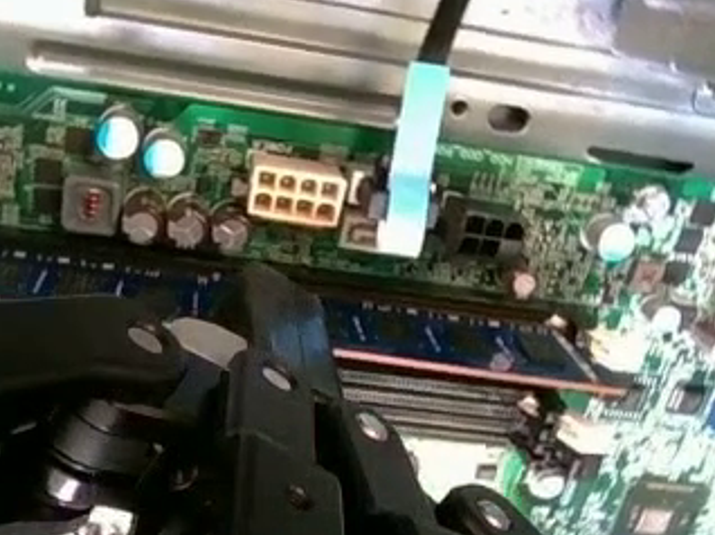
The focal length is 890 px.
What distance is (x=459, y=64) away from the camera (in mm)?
200

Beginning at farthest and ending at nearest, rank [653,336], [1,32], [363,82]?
[653,336] → [363,82] → [1,32]

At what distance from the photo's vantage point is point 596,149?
207mm

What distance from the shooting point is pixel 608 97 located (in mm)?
207

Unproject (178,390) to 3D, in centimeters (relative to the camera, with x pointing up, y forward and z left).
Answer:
(-1.5, 10.9, 2.2)

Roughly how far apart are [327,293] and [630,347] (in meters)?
0.066

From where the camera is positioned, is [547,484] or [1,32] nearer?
[1,32]

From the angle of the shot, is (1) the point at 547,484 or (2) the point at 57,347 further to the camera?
(1) the point at 547,484

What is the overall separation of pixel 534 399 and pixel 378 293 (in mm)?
45

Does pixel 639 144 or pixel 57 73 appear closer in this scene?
pixel 57 73

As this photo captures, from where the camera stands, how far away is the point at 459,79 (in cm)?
19.8

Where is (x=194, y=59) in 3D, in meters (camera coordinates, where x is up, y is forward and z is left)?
(0.043, 0.184, 0.034)

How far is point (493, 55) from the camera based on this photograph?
0.201 metres

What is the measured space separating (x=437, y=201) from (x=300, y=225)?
3.0 cm

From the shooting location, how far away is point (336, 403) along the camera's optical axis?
0.421 ft

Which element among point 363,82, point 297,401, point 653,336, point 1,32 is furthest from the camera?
point 653,336

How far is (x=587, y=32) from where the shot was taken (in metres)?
0.203

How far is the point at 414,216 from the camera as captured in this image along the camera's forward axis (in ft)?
0.573

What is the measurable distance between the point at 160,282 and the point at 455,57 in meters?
0.080

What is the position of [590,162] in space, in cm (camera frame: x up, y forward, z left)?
(2.2, 20.1, -4.9)

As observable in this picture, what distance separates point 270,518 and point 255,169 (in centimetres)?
10.1

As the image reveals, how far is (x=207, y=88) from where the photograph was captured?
0.185m
